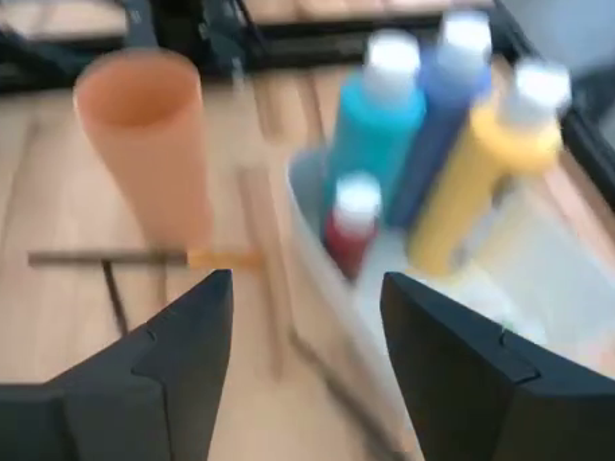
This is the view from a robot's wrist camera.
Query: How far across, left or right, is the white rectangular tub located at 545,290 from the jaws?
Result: 17.5 centimetres to the right
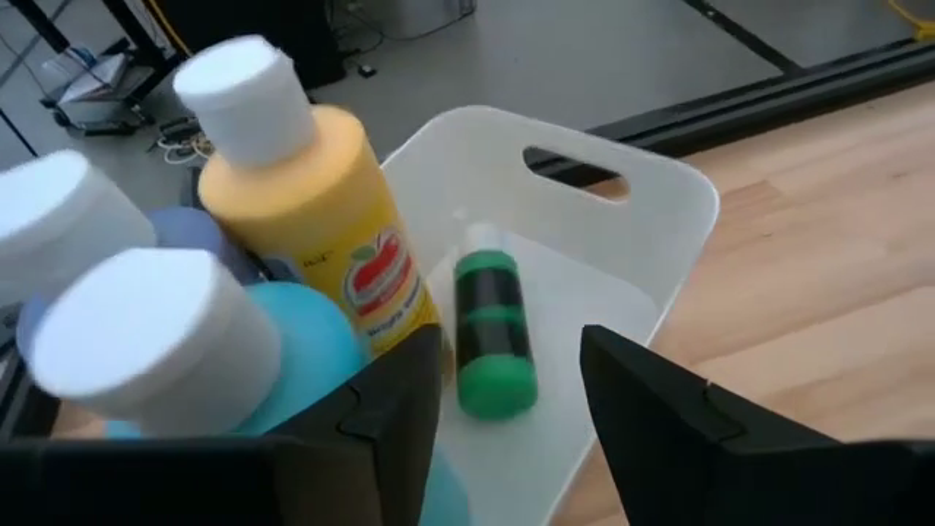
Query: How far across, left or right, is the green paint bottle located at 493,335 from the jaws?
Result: 0.1 centimetres to the left
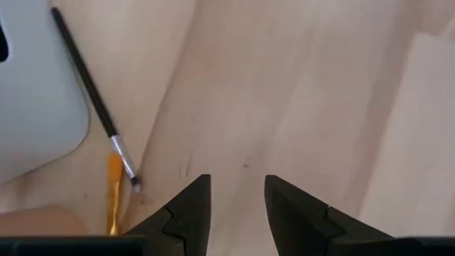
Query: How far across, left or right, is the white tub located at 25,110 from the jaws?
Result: 9.8 centimetres to the left
